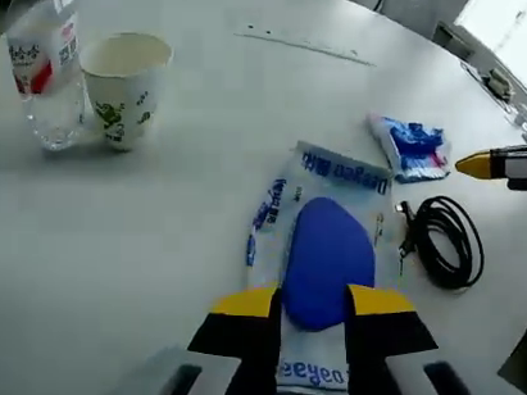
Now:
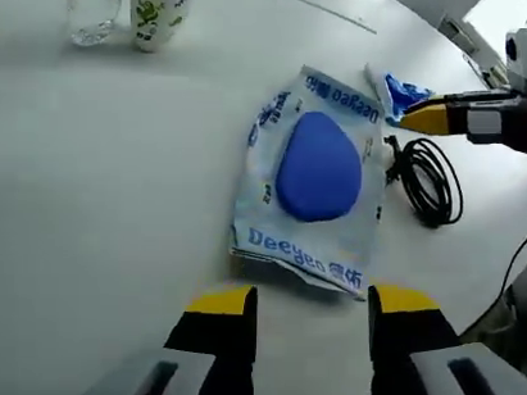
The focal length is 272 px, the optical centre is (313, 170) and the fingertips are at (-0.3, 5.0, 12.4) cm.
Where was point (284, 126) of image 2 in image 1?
[284, 223]
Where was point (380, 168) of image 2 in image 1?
[393, 245]
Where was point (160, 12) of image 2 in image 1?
[123, 113]
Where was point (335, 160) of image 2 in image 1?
[344, 251]
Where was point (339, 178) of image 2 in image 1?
[350, 271]
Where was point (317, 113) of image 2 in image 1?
[319, 199]
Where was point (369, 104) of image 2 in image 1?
[377, 174]
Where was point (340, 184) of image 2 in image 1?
[352, 280]
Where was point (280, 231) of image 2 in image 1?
[293, 350]
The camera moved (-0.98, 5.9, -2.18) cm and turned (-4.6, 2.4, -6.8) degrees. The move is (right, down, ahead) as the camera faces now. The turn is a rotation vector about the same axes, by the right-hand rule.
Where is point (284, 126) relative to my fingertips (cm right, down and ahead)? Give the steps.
Same point in image 1: (284, 223)
Lens distortion: small
Corrected for the turn = (284, 223) rotated by (4.6, -2.4, 6.8) degrees = (268, 196)
Shift in y = 196 - 126 = 70 px
Pixels from centre = 196 - 170 = 26 px
Depth = (focal length × move down - pixels from centre × move ahead) / shift = (272 × 5.9 - 26 × (-2.18)) / 70 = (1604.8 - (-56.68)) / 70 = 1661.48 / 70 = 23.7 cm
Right of the camera = (x - centre x) × depth / focal length = (284 - 313) × 23.7 / 272 = -2.5 cm
Down from the camera = (y - centre y) × depth / focal length = (126 - 170) × 23.7 / 272 = -3.8 cm
Offset = (right, down, depth) - fingertips = (-2.5, -3.8, 23.7) - (-0.3, 5.0, 12.4) = (-2.2, -8.8, 11.3) cm
Would closing now pinch that exact spot? no
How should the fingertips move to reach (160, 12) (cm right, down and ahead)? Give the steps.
Same point in image 1: (123, 113)
Lens distortion: too large to triangulate
Depth ≈ 16.7 cm
Right of the camera ≈ -12.4 cm
Down from the camera ≈ -12.8 cm
Offset = (right, down, depth) - fingertips = (-12.4, -12.8, 16.7) - (-0.3, 5.0, 12.4) = (-12.1, -17.8, 4.3) cm
Would closing now pinch that exact spot? no
